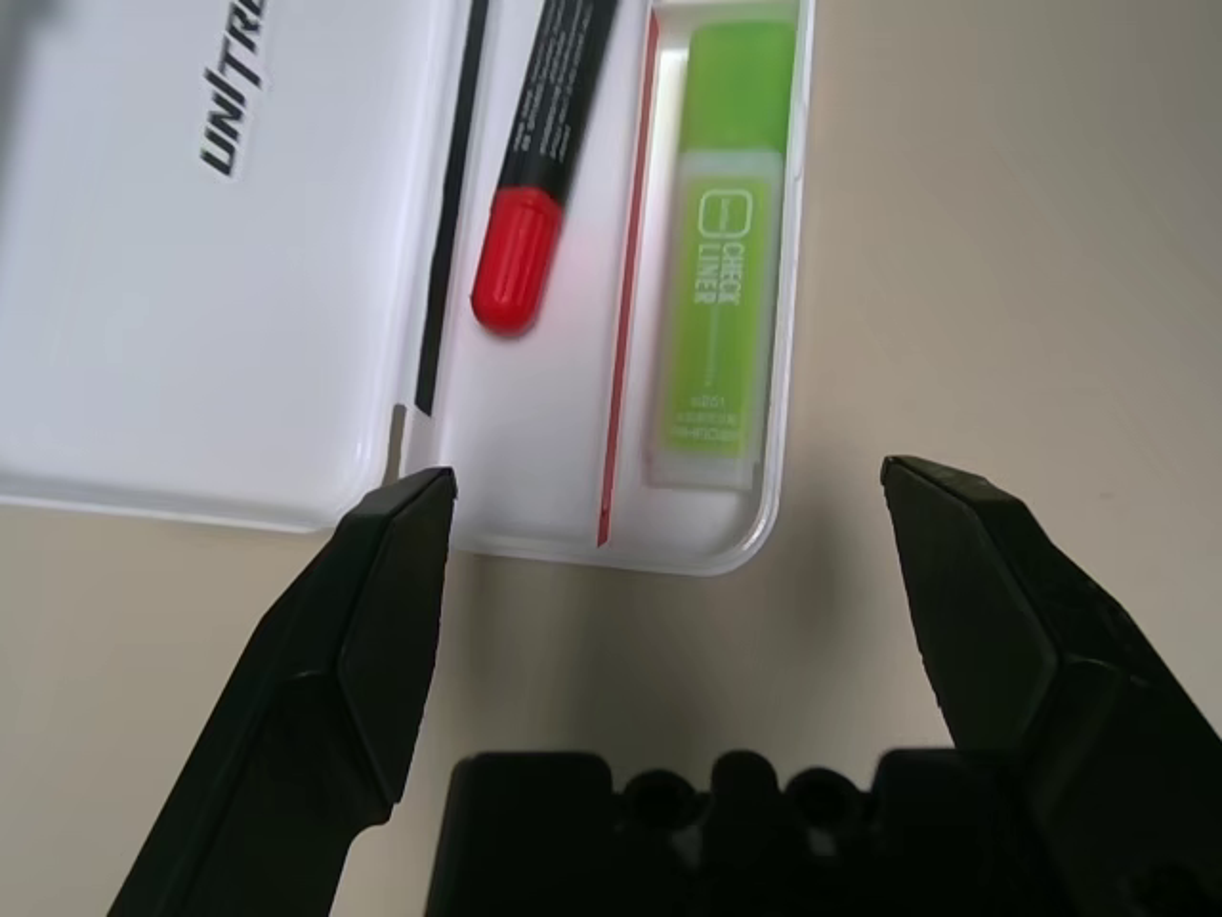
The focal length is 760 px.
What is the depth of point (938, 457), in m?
0.17
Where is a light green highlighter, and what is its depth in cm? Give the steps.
Position in the image: (739, 62)
Opposite edges: (671, 249), (777, 259)
Span in the image = √((777 − 671)² + (259 − 249)²) = 106 px
Real span ≈ 2.4 cm
Distance from the camera = focal length × real span / span in the image = 760 × 2.4 / 106 = 17.2 cm
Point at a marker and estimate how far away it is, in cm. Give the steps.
Position in the image: (558, 94)
Opposite edges: (507, 154), (574, 171)
Span in the image = √((574 − 507)² + (171 − 154)²) = 69 px
Real span ≈ 1.6 cm
Distance from the camera = focal length × real span / span in the image = 760 × 1.6 / 69 = 17.6 cm
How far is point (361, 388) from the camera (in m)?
0.17
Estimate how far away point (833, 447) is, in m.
0.17
